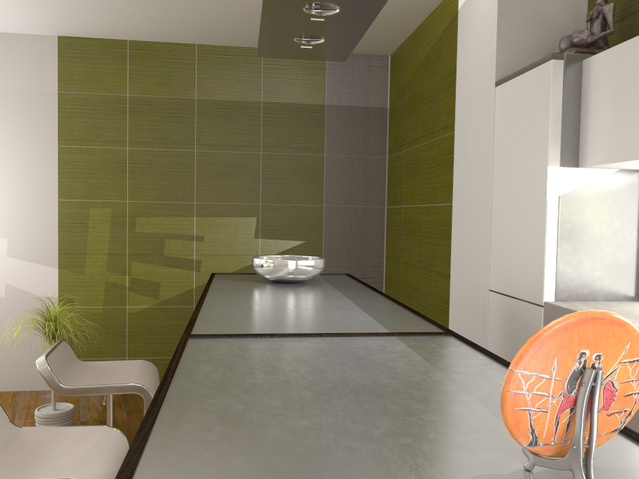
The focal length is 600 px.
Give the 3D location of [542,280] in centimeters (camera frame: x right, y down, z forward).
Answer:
(91, 17, 243)

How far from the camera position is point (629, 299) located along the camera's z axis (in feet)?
8.10

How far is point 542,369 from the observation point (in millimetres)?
629

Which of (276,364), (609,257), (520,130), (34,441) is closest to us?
(276,364)

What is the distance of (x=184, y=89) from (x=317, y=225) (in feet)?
4.96

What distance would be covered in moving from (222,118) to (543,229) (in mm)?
3061

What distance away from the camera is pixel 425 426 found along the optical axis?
822 mm

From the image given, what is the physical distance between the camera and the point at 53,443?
5.71 ft

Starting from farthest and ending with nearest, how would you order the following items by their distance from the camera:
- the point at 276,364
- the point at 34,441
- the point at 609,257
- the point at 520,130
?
the point at 520,130 > the point at 609,257 > the point at 34,441 > the point at 276,364

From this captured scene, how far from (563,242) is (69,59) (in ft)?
12.8

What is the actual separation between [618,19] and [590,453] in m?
2.63

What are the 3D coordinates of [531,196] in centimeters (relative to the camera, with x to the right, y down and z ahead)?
(90, -18, 253)

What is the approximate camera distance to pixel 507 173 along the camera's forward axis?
276 centimetres

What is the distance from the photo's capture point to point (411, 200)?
4.28m

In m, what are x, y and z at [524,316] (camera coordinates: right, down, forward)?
(0.89, 0.33, 2.58)

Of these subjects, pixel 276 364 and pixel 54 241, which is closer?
pixel 276 364

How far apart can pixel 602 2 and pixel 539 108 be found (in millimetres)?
609

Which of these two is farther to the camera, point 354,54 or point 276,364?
point 354,54

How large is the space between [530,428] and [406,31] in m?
4.06

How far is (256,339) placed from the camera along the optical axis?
4.51ft

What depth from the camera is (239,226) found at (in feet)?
15.9

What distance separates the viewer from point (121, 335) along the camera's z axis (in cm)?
477
